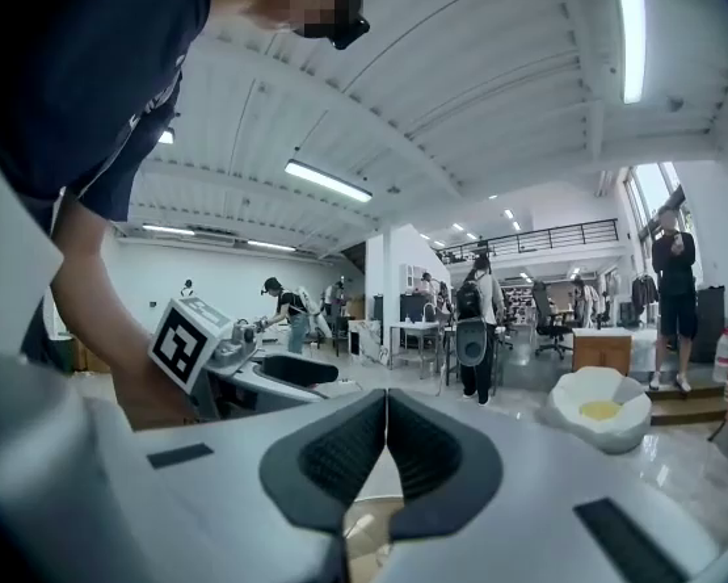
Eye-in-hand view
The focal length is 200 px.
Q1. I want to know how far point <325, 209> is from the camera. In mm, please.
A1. 3532

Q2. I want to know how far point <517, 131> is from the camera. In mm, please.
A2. 1446

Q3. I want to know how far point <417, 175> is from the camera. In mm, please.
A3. 2576

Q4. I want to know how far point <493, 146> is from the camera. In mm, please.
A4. 1760

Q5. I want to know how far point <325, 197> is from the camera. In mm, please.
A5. 3336

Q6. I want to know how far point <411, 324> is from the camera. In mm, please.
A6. 3157

